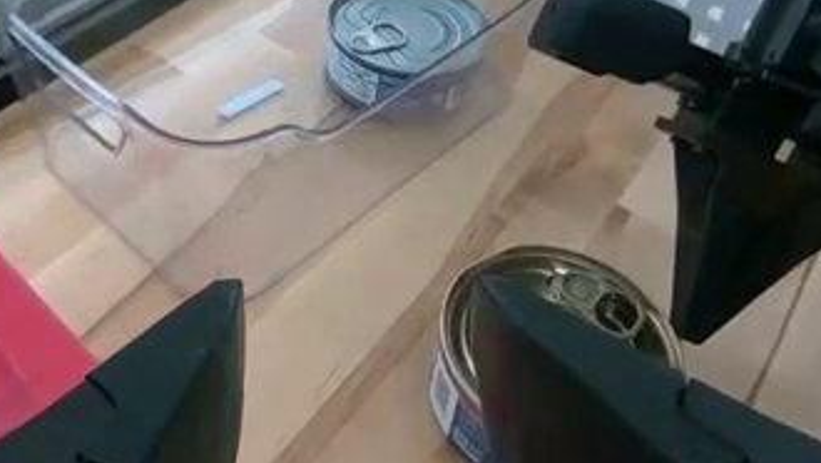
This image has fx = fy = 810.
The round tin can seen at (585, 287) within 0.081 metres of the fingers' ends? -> No
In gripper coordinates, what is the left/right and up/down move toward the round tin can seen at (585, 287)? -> Right 0.091 metres / down 0.078 metres
